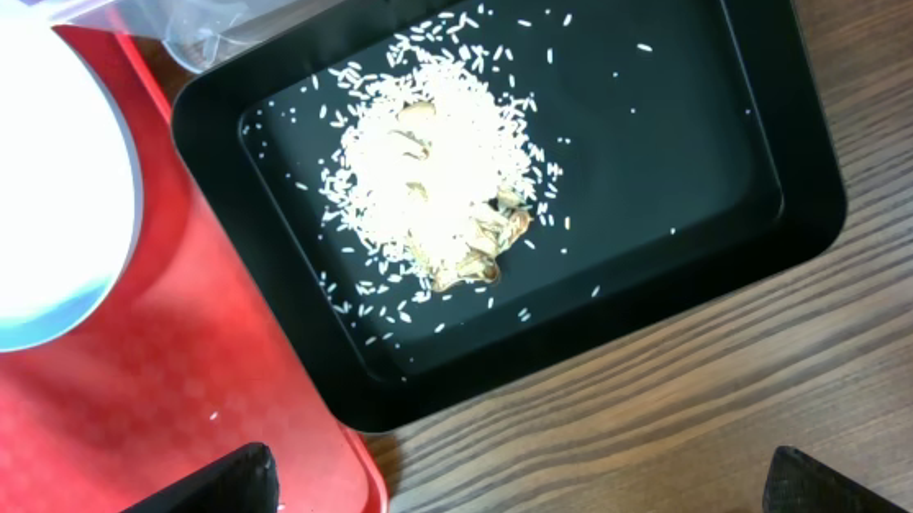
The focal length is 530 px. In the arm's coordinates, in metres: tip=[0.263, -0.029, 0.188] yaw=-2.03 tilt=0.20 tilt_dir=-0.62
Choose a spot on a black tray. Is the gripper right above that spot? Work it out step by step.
Black tray: at (700, 195)
Where the gripper would land: (509, 256)
Gap right in the image ~ 0.099 m
Gap up in the image ~ 0.034 m
Image right, in the arm's axes = (cos(yaw), sin(yaw)) = (cos(-2.03), sin(-2.03)) = (-0.443, -0.896)
Image up, in the arm's axes = (-sin(yaw), cos(yaw)) = (0.896, -0.443)
Move = gap right * image right + gap up * image up = 0.099 * (-0.443, -0.896) + 0.034 * (0.896, -0.443) = (-0.013, -0.104) m
Target = tip + move = (0.263, -0.029) + (-0.013, -0.104) = (0.250, -0.133) m
Distance to move = sqrt((-0.013)**2 + (-0.104)**2) = 0.105 m
Lined up (within 0.02 m)? 0.105 >= 0.02, so no
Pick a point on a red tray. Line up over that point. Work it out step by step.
Red tray: at (172, 382)
Where the gripper would land: (509, 256)
Gap right in the image ~ -0.194 m
Gap up in the image ~ -0.076 m
Image right, in the arm's axes = (cos(yaw), sin(yaw)) = (cos(-2.03), sin(-2.03)) = (-0.443, -0.896)
Image up, in the arm's axes = (-sin(yaw), cos(yaw)) = (0.896, -0.443)
Move = gap right * image right + gap up * image up = -0.194 * (-0.443, -0.896) + (-0.076) * (0.896, -0.443) = (0.018, 0.207) m
Target = tip + move = (0.263, -0.029) + (0.018, 0.207) = (0.281, 0.178) m
Distance to move = sqrt(0.018**2 + 0.207**2) = 0.208 m
Lined up before moving (within 0.02 m)? 0.208 >= 0.02, so no
